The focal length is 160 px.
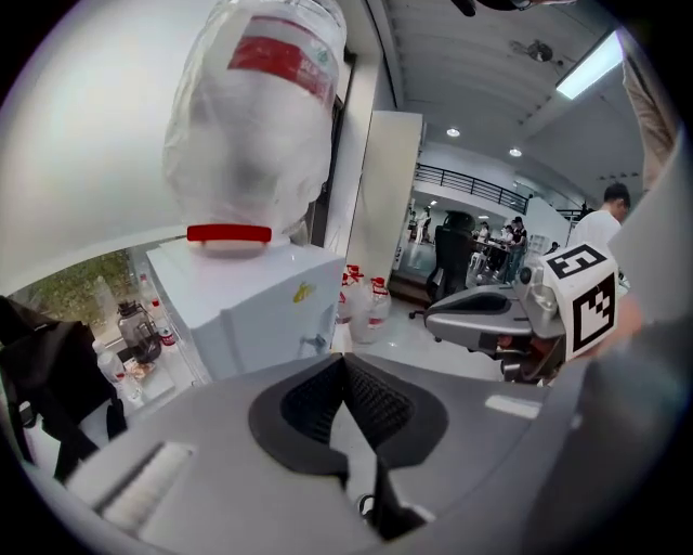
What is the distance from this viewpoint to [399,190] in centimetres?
114.7

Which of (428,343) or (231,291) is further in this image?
(428,343)

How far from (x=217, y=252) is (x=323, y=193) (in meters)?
1.364

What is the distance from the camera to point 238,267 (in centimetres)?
18.2

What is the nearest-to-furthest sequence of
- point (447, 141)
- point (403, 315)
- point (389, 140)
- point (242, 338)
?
point (242, 338) → point (389, 140) → point (403, 315) → point (447, 141)

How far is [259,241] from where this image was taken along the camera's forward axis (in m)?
0.193

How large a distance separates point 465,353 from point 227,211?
1.821 metres

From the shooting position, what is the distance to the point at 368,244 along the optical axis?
1.371m

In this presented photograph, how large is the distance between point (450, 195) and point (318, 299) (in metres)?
7.966

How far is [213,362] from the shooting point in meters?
0.116

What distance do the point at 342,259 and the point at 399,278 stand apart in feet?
6.987

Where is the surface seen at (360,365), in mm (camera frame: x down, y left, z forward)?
(50, -10, 84)

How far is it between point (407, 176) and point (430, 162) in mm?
6369

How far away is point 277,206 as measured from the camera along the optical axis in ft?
0.634

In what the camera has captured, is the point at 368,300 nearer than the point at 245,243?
No

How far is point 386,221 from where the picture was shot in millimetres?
1259

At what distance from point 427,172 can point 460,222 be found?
259.24 inches

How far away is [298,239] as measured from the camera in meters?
0.314

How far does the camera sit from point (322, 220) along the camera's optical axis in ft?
4.747

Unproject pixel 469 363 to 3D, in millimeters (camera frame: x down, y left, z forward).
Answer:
(765, -1102, 1108)

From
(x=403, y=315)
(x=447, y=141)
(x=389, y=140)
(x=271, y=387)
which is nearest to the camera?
(x=271, y=387)

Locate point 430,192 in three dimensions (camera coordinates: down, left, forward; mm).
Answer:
(-3531, -3729, 6007)

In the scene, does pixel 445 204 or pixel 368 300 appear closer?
pixel 368 300
